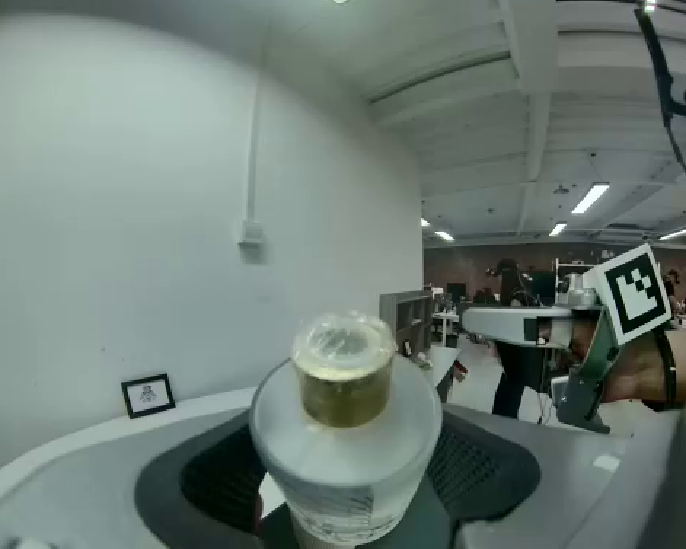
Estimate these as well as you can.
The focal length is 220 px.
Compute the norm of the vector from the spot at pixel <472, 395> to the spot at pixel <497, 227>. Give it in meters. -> approx. 4.53 meters
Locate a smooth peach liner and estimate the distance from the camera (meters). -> not in frame
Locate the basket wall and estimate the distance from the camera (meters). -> no basket wall in view
